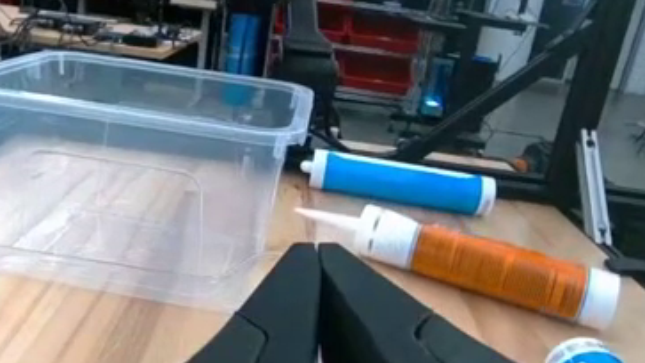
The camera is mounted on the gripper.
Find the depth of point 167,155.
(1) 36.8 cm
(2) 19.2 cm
1
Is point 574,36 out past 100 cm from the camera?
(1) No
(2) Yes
1
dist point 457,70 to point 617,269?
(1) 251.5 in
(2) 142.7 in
2
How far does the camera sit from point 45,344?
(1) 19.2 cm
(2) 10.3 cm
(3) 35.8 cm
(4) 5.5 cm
3
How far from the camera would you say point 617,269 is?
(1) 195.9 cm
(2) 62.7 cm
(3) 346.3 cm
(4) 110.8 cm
2
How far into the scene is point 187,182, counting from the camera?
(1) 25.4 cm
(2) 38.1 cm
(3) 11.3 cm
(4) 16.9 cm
2
